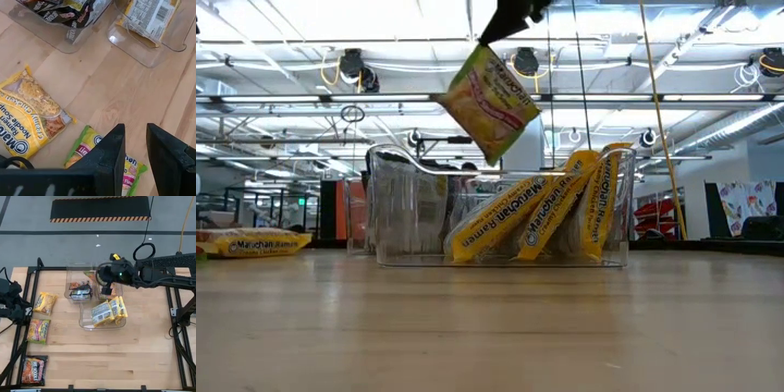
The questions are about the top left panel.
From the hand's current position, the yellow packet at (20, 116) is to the left.
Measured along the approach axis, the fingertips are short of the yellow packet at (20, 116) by 16.1 centimetres.
